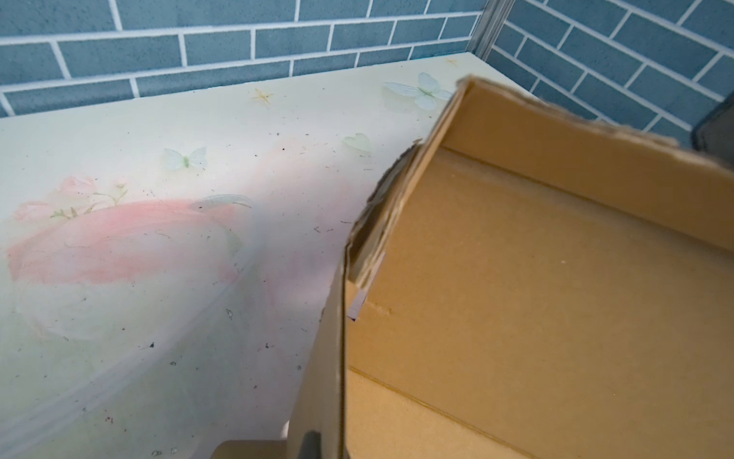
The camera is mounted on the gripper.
Q: Point to the paper box, then give the depth in inches. If it isn't there, say 'None'.
A: [572, 315], 6.2 inches
Q: Distance, the spot at [230, 261] to the spot at [580, 106]?
A: Roughly 26.3 inches
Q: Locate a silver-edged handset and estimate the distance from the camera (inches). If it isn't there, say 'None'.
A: None
Q: From the camera, how far is the spot at [592, 447]?
A: Roughly 7.5 inches
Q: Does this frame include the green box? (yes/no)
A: No
Q: What's the distance to the brick wall at pixel [220, 15] from the camera position? If it isn't there, say 'None'.
A: Roughly 15.3 inches
